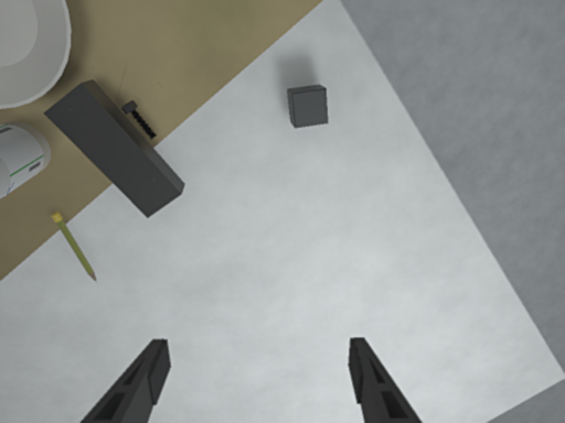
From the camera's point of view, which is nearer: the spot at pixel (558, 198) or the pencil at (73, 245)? The closer one is the pencil at (73, 245).
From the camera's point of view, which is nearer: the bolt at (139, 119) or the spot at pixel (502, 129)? The closer one is the bolt at (139, 119).
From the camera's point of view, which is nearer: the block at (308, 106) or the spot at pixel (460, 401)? The closer one is the block at (308, 106).
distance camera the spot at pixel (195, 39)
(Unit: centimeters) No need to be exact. Approximately 33 centimeters.
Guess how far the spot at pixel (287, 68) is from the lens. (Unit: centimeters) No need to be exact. The depth is 35 centimeters.
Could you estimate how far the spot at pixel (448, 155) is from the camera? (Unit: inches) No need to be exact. Maybe 54 inches.
